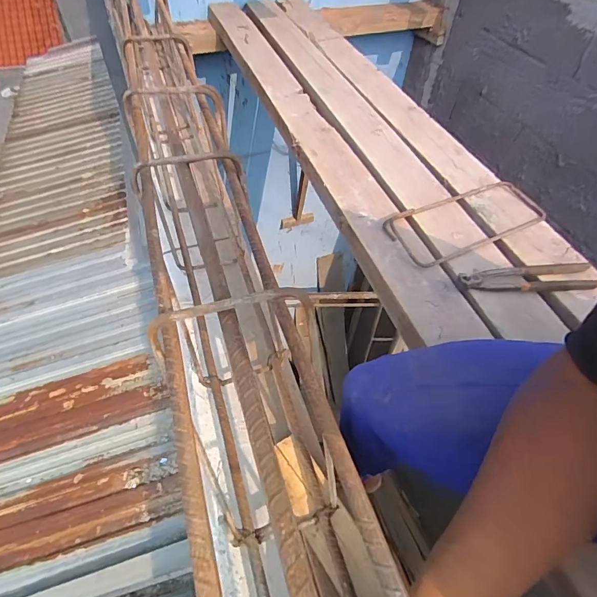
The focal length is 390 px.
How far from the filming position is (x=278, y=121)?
102.8 centimetres

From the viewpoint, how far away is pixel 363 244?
712 mm

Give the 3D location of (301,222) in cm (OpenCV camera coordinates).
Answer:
(1.7, -47.3, 243.5)

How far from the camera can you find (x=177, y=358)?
0.270m

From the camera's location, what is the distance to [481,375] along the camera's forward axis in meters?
0.450

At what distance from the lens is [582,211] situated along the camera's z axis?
1.357 meters

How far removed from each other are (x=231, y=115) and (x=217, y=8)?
435 mm

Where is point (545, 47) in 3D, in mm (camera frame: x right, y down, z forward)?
(814, -830, 1312)

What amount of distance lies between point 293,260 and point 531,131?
1.540 metres

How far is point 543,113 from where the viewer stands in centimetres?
138.9

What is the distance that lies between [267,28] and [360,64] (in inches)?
14.84

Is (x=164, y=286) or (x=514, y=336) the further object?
(x=514, y=336)

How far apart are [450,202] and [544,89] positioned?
3.116 ft

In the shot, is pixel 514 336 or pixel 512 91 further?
pixel 512 91

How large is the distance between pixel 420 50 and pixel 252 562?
2.083 metres

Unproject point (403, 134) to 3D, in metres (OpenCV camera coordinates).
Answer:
(0.243, -0.383, 0.917)

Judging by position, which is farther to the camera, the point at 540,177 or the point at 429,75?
the point at 429,75

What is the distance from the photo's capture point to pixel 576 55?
1.259 metres

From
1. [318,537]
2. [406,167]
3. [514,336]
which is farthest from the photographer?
[406,167]

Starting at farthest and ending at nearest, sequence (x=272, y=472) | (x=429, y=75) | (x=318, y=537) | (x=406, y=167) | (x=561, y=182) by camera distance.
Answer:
(x=429, y=75), (x=561, y=182), (x=406, y=167), (x=318, y=537), (x=272, y=472)

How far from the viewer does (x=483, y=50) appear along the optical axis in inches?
60.48

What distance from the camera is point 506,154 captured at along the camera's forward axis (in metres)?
1.573

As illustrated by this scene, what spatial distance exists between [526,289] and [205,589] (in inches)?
24.99
